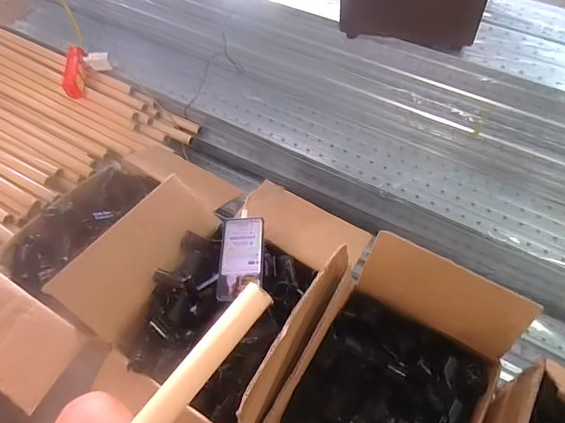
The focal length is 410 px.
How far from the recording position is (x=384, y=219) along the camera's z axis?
1.025 meters

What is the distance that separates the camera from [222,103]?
1118 millimetres

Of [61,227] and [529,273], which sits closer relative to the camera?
[61,227]

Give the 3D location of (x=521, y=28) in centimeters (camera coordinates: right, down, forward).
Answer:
(52.7, -40.4, 88.5)

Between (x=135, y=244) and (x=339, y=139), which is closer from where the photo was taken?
(x=135, y=244)

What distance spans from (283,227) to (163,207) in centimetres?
23.5

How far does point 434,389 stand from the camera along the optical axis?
675mm

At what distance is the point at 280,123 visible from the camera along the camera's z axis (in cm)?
105.4

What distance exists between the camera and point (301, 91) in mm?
1111

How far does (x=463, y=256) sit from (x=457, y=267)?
37.9 cm

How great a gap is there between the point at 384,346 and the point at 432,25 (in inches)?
24.03

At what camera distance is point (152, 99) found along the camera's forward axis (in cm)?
117.4

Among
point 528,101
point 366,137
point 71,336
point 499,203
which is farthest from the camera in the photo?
point 366,137

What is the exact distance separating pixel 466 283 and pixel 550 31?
645 mm

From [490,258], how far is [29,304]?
94.6 centimetres

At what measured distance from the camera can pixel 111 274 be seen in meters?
0.751

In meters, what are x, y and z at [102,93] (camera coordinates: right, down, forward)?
(-0.503, -0.330, 1.156)

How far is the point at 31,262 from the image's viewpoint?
81.8 cm

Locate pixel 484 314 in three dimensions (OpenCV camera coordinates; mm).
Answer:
(310, 158, 623)

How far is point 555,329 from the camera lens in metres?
0.920

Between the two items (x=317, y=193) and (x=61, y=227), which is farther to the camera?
(x=317, y=193)

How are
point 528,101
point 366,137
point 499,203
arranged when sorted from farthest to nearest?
point 366,137, point 499,203, point 528,101

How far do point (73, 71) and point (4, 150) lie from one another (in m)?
0.305
